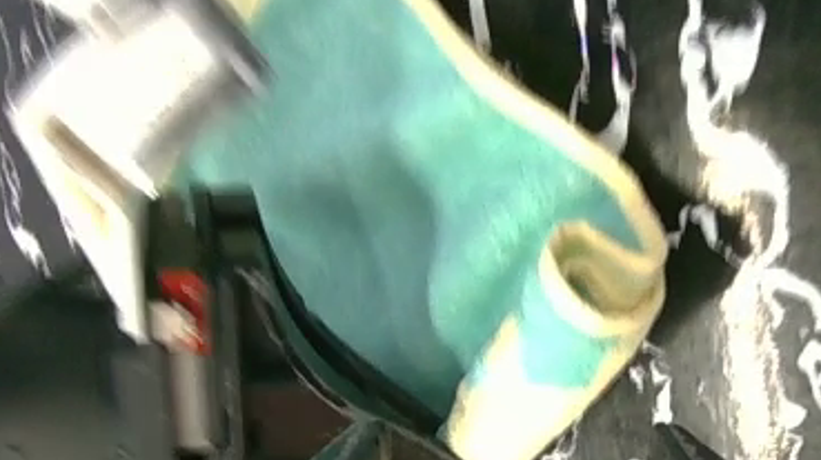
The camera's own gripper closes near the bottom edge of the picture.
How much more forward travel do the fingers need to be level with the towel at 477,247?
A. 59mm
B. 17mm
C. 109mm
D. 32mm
C
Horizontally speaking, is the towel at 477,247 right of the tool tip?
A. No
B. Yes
A
